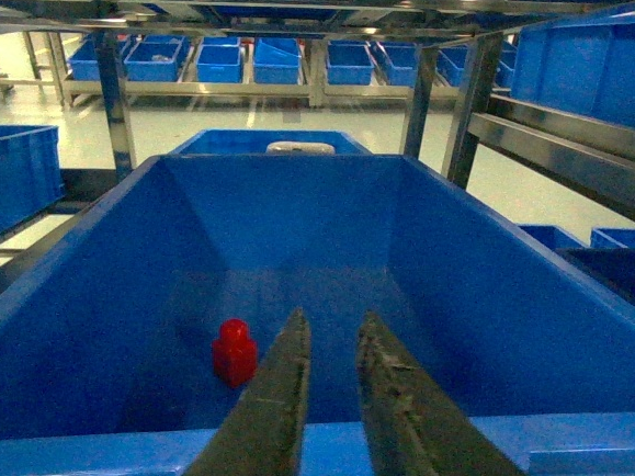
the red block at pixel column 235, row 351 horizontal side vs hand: Left
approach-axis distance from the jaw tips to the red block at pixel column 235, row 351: 0.206 metres
